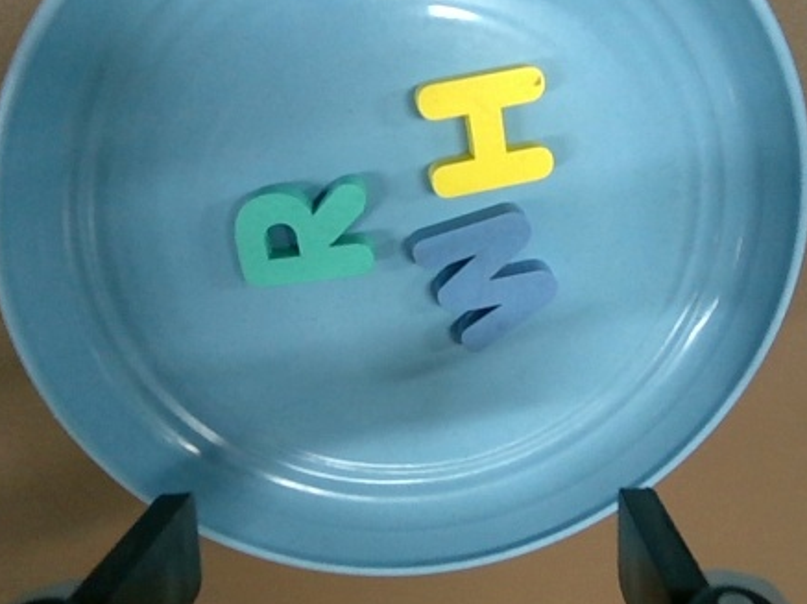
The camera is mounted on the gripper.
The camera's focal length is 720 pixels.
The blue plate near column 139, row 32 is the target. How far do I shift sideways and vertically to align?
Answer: Left 60 millimetres and up 106 millimetres
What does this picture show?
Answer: A blue plate holds three letter shapes, one green, one yellow and one a darker blue, with the dark tips of a gripper at the bottom edge.
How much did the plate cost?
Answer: I can't tell from the photo.
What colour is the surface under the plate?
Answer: The surface under the plate is brown.
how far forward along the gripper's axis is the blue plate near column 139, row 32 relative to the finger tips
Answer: 8 millimetres
